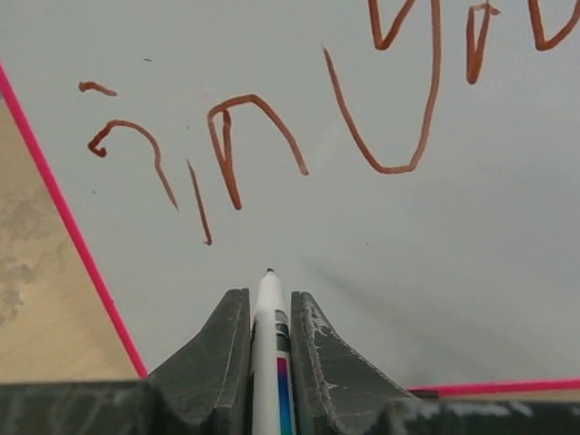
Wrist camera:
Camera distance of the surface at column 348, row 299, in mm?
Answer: about 260 mm
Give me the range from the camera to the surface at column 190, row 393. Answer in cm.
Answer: about 7.9 cm
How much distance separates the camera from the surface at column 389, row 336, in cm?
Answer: about 26.6 cm
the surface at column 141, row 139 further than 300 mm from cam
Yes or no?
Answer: no
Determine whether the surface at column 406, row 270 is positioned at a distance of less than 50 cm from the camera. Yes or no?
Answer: yes
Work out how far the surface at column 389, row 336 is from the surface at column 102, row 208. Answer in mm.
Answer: about 147 mm
